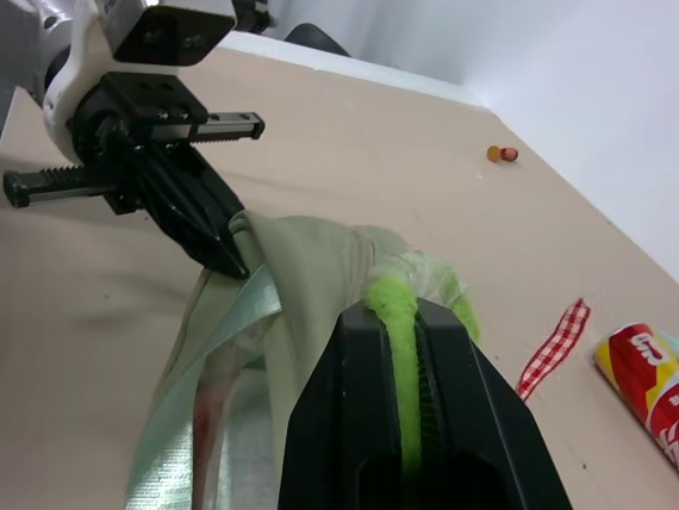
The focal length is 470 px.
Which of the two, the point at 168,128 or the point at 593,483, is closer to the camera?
the point at 168,128

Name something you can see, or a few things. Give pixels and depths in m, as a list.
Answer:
- green plush keychain [388,308]: 0.081 m

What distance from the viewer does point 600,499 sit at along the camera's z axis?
31.2 centimetres

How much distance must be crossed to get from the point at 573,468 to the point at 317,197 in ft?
1.07

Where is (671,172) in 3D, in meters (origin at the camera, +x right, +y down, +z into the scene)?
(0.441, -0.110, 0.618)

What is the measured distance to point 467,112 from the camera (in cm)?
86.7

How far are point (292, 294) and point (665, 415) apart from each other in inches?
14.53

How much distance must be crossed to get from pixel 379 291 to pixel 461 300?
1.49 inches

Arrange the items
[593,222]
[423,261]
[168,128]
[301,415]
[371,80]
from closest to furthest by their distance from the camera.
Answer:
[301,415], [423,261], [168,128], [593,222], [371,80]

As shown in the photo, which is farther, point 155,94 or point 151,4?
point 155,94

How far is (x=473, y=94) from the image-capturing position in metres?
0.93

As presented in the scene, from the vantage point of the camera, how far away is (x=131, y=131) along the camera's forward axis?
207 millimetres

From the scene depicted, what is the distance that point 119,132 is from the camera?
21.1 cm

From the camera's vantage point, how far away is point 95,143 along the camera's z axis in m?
0.22

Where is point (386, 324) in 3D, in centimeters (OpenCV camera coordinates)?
(0.8, 1.2, 7.9)

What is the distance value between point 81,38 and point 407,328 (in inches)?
8.03

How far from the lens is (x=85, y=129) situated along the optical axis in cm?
22.1

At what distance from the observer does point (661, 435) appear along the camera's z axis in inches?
13.99
